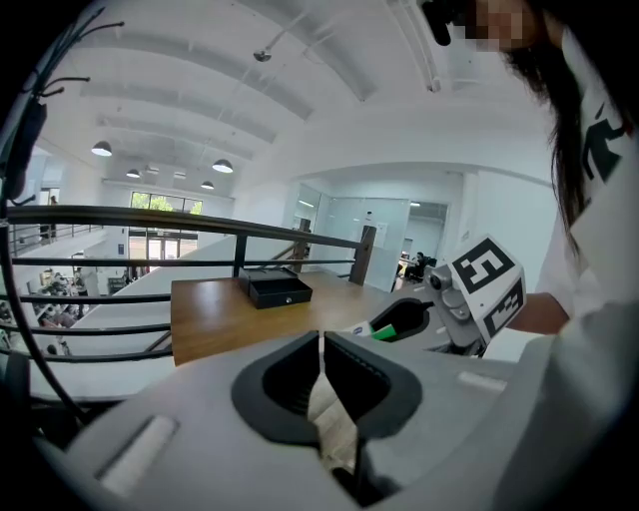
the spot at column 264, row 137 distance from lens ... 3.34 m.
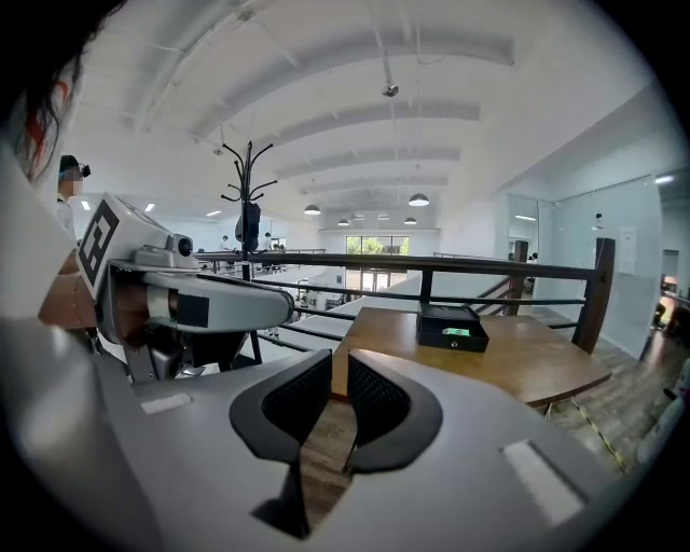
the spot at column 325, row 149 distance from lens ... 3.43 m.
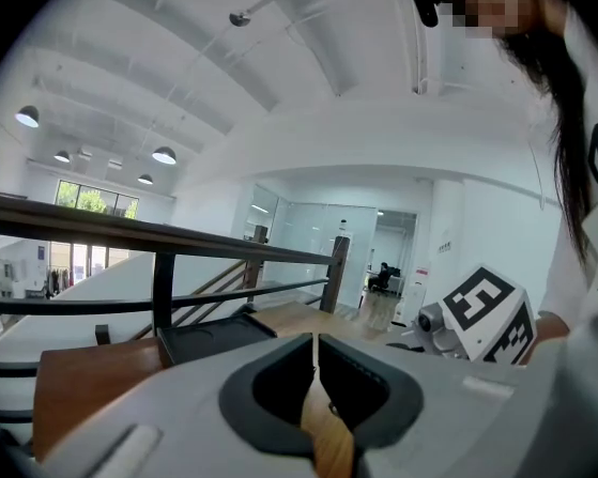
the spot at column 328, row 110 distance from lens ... 2.16 m.
